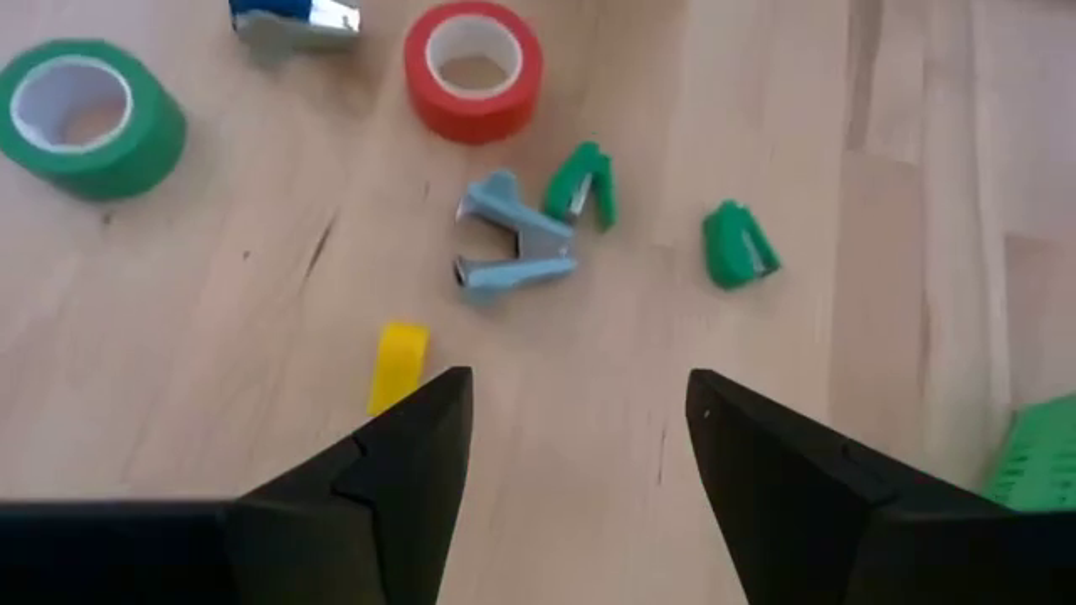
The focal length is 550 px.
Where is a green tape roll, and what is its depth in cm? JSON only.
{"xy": [73, 76], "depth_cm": 22.1}
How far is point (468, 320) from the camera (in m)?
0.237
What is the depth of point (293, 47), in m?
0.256
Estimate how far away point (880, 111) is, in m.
0.294
